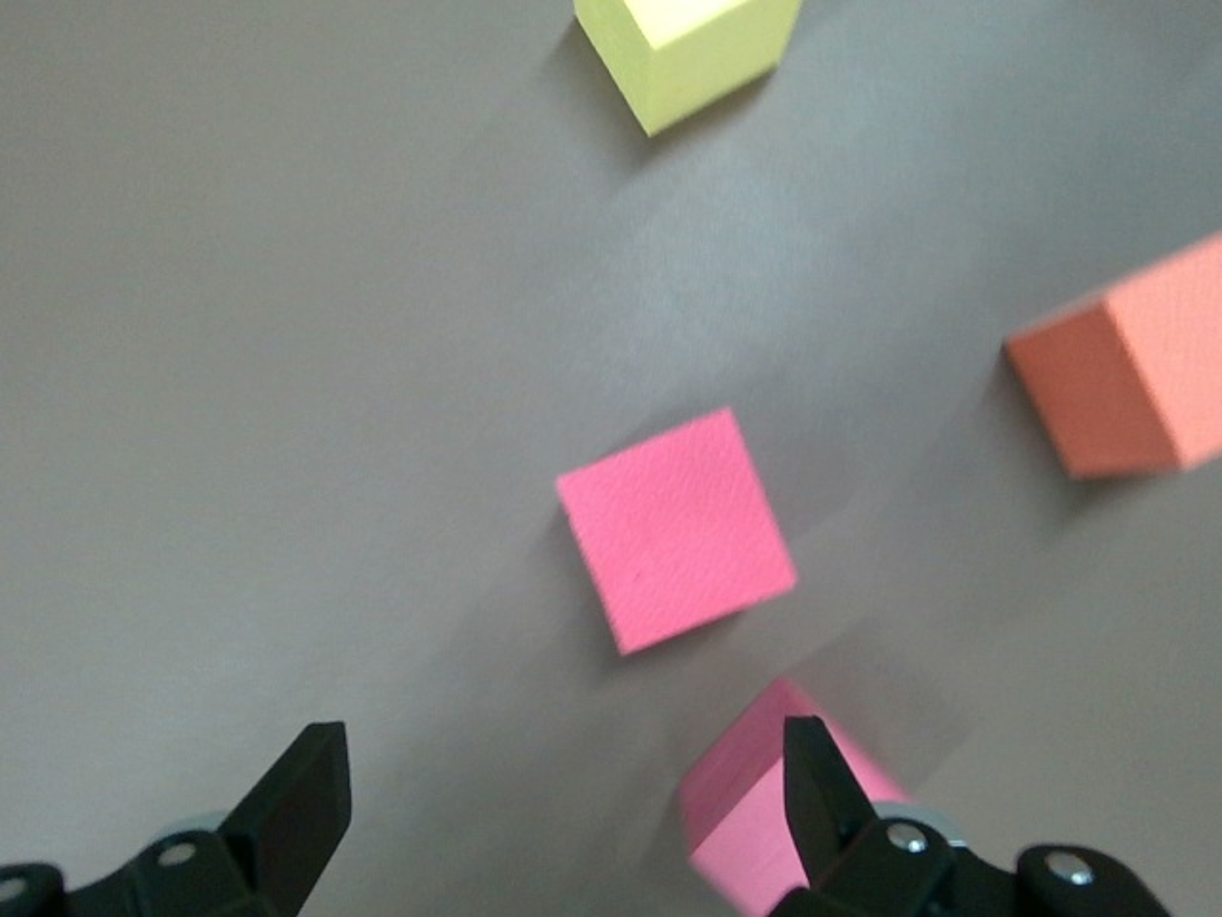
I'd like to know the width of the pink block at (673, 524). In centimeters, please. 6.0 cm
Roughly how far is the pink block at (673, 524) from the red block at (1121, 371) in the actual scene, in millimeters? 157 mm
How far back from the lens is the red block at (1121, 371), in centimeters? 24.1 cm
